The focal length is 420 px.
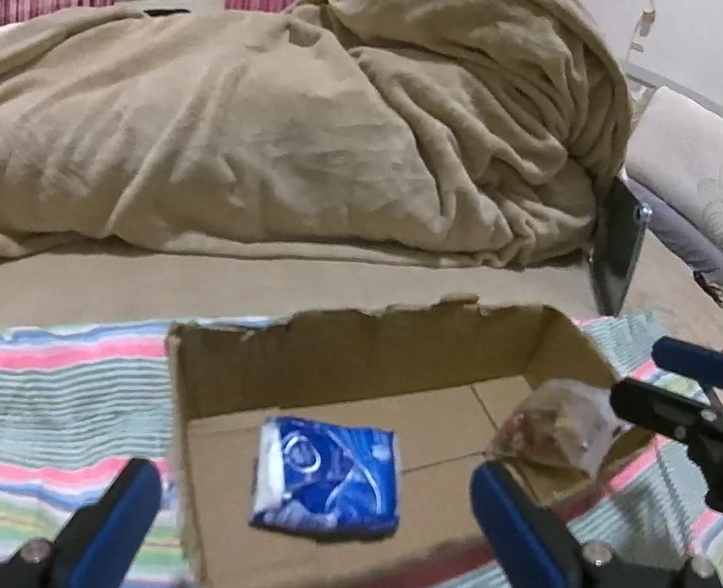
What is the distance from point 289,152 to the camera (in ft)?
1.236

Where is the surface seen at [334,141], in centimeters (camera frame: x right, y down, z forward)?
(-2.3, -14.8, 38.9)

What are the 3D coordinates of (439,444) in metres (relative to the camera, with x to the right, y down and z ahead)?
(0.049, 0.090, 0.242)

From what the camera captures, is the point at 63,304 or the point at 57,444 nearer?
the point at 57,444

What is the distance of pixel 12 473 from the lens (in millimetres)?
158

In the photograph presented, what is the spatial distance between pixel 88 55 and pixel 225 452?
20.17 inches

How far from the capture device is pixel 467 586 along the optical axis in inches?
6.67

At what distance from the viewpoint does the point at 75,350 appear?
0.718 feet

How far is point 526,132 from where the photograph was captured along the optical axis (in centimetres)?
45.8

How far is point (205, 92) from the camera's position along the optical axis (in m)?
0.348

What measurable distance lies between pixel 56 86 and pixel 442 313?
43.3 cm

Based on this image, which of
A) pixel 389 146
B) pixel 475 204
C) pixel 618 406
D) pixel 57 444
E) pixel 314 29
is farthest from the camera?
pixel 314 29

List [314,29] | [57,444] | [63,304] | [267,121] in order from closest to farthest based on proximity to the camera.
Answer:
[57,444], [63,304], [267,121], [314,29]

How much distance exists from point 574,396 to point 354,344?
13.0cm

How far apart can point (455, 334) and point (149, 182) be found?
0.285m

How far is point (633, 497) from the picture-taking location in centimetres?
23.2

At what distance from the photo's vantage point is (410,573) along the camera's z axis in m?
0.172

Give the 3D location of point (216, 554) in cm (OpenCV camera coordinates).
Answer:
(-6.5, 11.9, 15.8)

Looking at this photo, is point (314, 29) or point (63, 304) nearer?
point (63, 304)

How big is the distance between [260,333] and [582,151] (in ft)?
1.900

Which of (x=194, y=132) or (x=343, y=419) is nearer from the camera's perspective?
(x=343, y=419)

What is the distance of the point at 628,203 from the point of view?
0.493 meters

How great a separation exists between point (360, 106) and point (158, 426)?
0.349 meters
